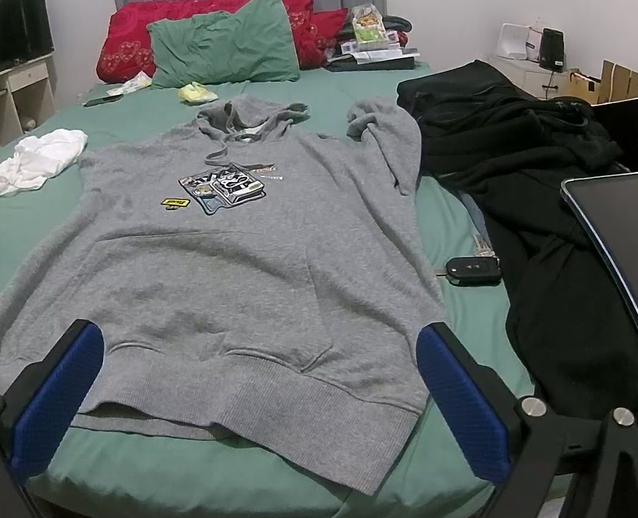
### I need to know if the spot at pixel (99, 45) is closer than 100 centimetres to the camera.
Nope.

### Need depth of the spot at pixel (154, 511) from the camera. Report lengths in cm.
19.5

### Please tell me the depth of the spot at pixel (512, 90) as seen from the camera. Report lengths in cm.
59.6

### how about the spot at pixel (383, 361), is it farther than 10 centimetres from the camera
Yep.

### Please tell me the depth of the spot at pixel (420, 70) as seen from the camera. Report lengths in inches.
46.9

